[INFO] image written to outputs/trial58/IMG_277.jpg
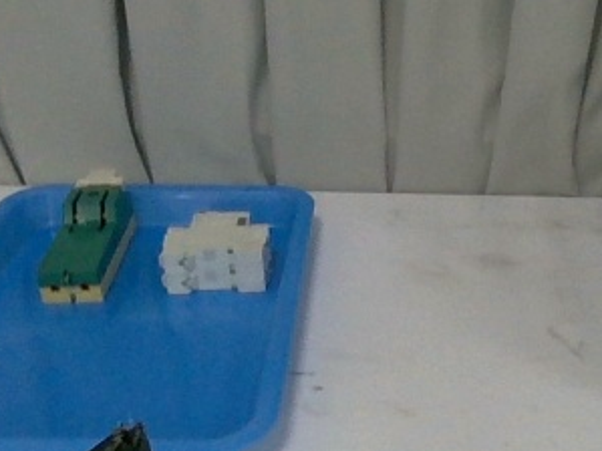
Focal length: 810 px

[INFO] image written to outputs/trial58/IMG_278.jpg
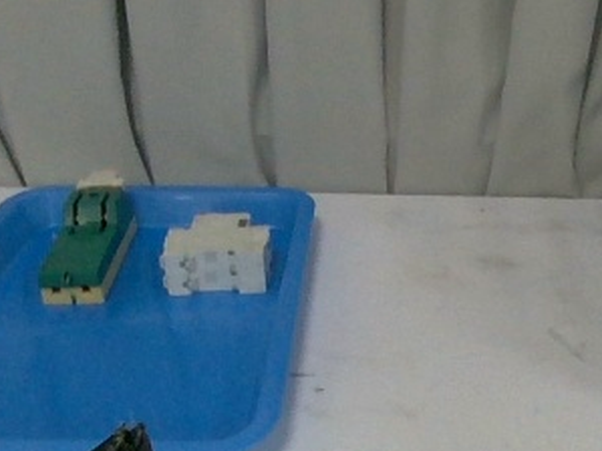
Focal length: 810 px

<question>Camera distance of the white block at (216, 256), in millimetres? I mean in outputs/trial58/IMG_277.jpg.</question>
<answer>595 millimeters</answer>
